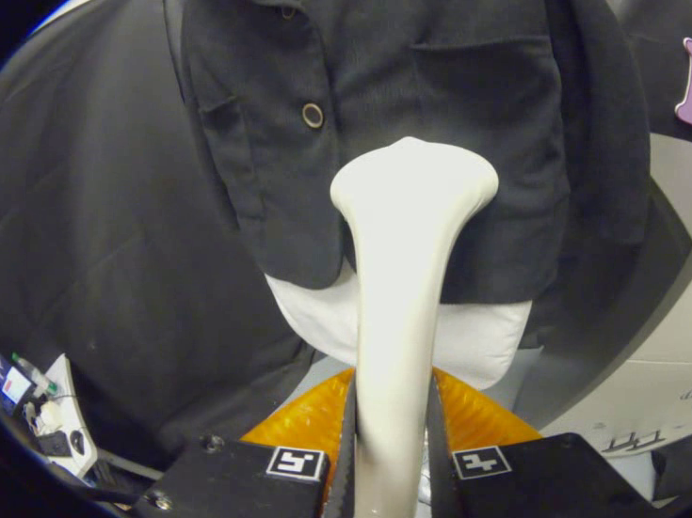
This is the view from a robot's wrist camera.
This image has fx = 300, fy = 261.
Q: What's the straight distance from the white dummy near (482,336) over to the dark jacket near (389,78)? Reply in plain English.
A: About 10.2 in.
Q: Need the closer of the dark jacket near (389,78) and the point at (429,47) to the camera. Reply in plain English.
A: The point at (429,47) is the nearer one.
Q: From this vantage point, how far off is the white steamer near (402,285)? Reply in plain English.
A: It's about 4.9 in away.
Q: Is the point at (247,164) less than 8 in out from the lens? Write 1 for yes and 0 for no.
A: 0
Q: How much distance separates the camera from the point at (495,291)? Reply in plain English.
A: It's roughly 8.4 in from the lens.
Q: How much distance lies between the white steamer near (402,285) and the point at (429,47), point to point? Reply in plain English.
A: Roughly 6.8 in in a straight line.
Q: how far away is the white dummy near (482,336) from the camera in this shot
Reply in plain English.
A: Looks like 10.0 in.
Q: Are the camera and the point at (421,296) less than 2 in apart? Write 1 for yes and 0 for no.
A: 0
